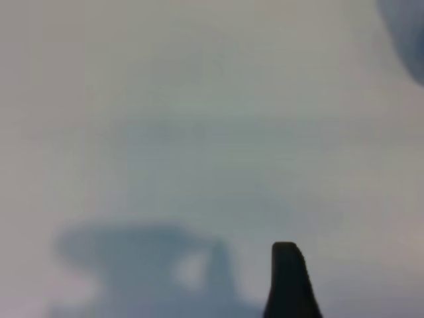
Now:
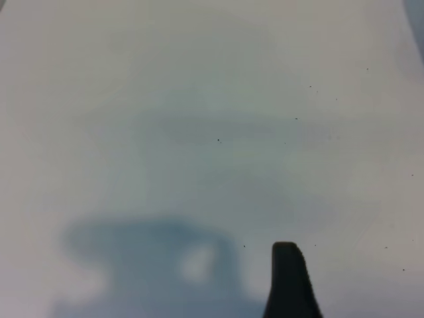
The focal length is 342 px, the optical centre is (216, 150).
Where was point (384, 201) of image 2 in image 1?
[354, 183]
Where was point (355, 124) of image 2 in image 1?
[320, 112]
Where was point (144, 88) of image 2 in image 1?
[106, 96]
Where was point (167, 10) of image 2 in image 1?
[123, 15]
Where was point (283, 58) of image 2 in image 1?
[245, 54]
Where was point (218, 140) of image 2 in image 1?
[188, 141]
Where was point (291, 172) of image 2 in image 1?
[262, 165]
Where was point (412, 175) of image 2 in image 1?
[378, 155]
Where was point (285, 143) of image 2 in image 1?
[254, 137]
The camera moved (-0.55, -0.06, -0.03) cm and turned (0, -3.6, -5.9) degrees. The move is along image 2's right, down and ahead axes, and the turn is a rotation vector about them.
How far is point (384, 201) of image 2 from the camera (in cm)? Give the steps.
Match in image 1: (354, 183)
Lens distortion: small
With the camera's turn undone = (354, 183) rotated by (0, 3.6, 5.9) degrees = (375, 199)
Parallax in x = 375 - 384 = -9 px, too small to triangulate
Estimated depth ≈ 22.2 cm
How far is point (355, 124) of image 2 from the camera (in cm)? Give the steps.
Match in image 1: (320, 112)
Lens distortion: small
With the camera's turn undone = (320, 112) rotated by (0, 3.6, 5.9) degrees = (347, 123)
Parallax in x = 347 - 355 = -8 px, too small to triangulate
Estimated depth ≈ 23.7 cm
